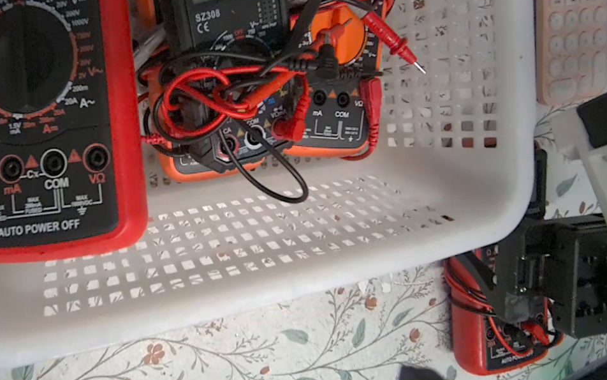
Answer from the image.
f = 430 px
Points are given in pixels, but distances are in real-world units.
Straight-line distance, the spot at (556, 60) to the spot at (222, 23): 37.3 cm.
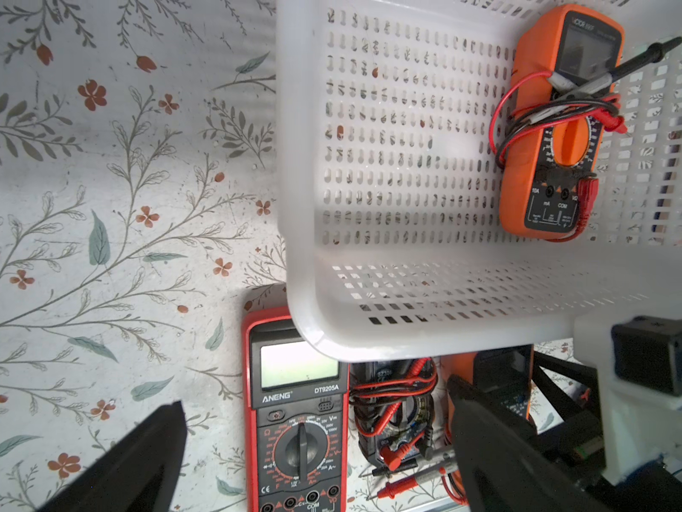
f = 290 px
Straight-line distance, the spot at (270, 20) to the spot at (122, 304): 22.4 cm.
